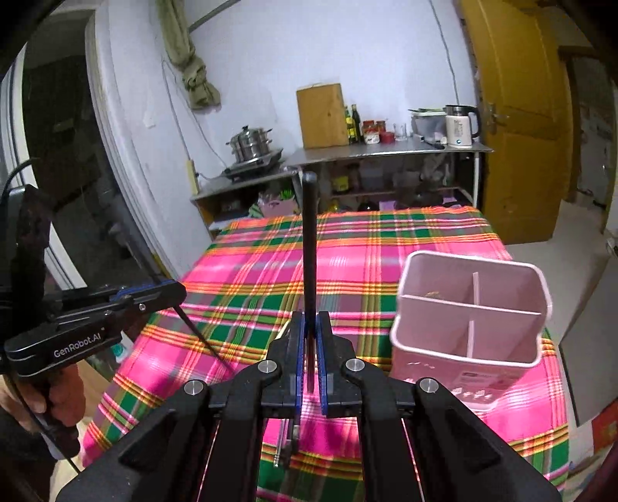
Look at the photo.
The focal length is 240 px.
Operator: Could you check which is nearer to the camera, the spot at (155, 349) or the spot at (217, 100)? Tell me briefly.
Robot: The closer one is the spot at (155, 349).
Operator: Where in the image can you see the holder?
Robot: (443, 370)
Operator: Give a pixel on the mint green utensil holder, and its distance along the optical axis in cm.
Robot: I can't find the mint green utensil holder in this picture.
